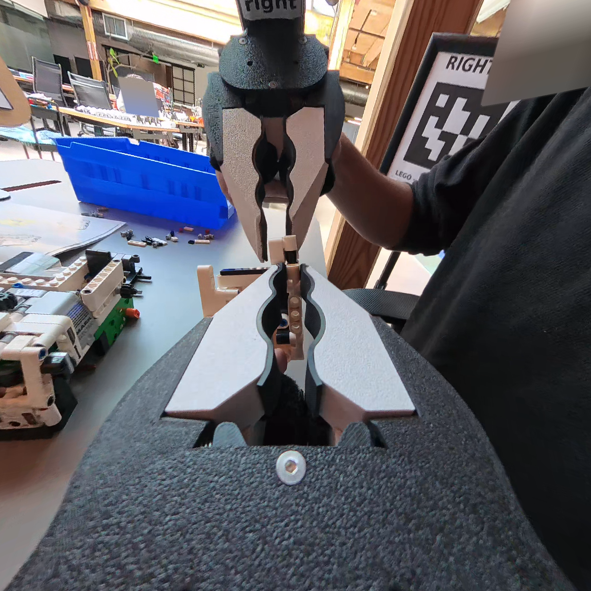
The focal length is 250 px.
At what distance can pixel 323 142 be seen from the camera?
0.155 metres

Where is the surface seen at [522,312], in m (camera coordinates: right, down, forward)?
(0.195, 0.015, 0.213)

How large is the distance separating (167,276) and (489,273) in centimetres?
36.8

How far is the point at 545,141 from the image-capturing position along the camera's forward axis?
0.774 feet

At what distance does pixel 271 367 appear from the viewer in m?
0.075

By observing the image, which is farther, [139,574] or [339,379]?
[339,379]

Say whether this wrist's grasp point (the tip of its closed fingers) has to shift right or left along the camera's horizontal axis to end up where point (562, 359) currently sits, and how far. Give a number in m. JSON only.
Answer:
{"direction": "right", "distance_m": 0.194}

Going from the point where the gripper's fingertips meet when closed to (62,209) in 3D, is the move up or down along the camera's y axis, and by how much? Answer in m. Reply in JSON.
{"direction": "up", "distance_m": 0.133}

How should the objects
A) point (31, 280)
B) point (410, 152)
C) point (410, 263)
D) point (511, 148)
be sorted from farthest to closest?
point (410, 263), point (410, 152), point (511, 148), point (31, 280)

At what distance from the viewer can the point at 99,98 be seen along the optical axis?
3.135m

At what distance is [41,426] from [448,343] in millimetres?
347

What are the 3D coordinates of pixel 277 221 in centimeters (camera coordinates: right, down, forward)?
(-4.6, -18.5, 62.3)

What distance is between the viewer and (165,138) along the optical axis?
3313 millimetres

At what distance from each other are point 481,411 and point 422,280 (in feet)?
7.649

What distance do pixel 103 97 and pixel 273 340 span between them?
4.627 m

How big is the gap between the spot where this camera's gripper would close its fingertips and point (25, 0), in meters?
9.000

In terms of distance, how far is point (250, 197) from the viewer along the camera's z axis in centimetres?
14.8

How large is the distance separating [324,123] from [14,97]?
0.564m

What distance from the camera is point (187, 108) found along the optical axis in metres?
4.400

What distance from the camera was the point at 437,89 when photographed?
0.524 metres

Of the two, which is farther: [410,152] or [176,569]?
[410,152]

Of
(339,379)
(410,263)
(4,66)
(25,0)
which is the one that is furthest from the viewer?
(25,0)

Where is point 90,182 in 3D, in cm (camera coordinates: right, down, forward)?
(-36.9, -20.2, 44.6)

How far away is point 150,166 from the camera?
0.423 metres

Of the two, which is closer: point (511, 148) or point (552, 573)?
point (552, 573)

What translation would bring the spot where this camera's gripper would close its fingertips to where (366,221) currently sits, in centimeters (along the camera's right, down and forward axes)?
(10.6, -9.6, 21.9)

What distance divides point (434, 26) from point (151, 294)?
34.58 inches
